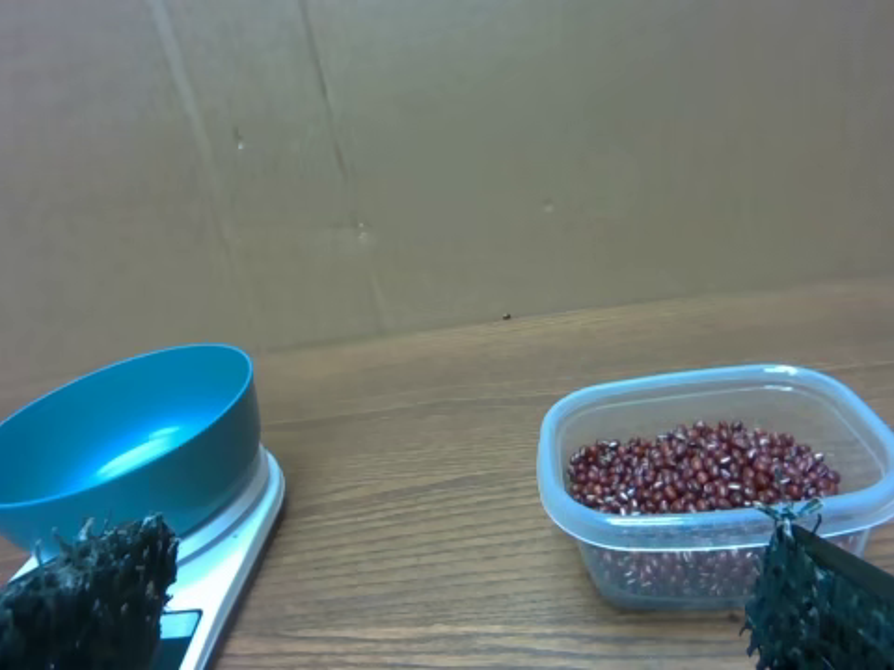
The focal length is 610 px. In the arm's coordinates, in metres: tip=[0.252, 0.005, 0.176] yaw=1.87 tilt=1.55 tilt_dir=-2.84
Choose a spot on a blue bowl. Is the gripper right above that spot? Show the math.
Blue bowl: pixel (127, 447)
Going straight down, the gripper lands: below the picture
Gap right in the picture ~ -0.276 m
Gap up in the picture ~ 0.281 m
Picture right, in the arm's axes = (cos(yaw), sin(yaw)) = (cos(1.87), sin(1.87)) = (-0.295, 0.956)
Picture up, in the arm's axes = (-sin(yaw), cos(yaw)) = (-0.956, -0.295)
Move = gap right * picture right + gap up * picture up = -0.276 * (-0.295, 0.956) + 0.281 * (-0.956, -0.295) = (-0.187, -0.347) m
Goal = tip + move = (0.252, 0.005) + (-0.187, -0.347) = (0.065, -0.342) m
Length of the move = sqrt((-0.187)**2 + (-0.347)**2) = 0.394 m
Lined up (within 0.02 m)? 0.394 >= 0.02, so no
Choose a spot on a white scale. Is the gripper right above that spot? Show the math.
White scale: pixel (222, 546)
Going straight down, the gripper lands: below the picture
Gap right in the picture ~ -0.180 m
Gap up in the picture ~ 0.196 m
Picture right, in the arm's axes = (cos(yaw), sin(yaw)) = (cos(1.87), sin(1.87)) = (-0.295, 0.956)
Picture up, in the arm's axes = (-sin(yaw), cos(yaw)) = (-0.956, -0.295)
Move = gap right * picture right + gap up * picture up = -0.180 * (-0.295, 0.956) + 0.196 * (-0.956, -0.295) = (-0.134, -0.230) m
Goal = tip + move = (0.252, 0.005) + (-0.134, -0.230) = (0.118, -0.225) m
Length of the move = sqrt((-0.134)**2 + (-0.230)**2) = 0.266 m
Lined up (within 0.02 m)? 0.266 >= 0.02, so no
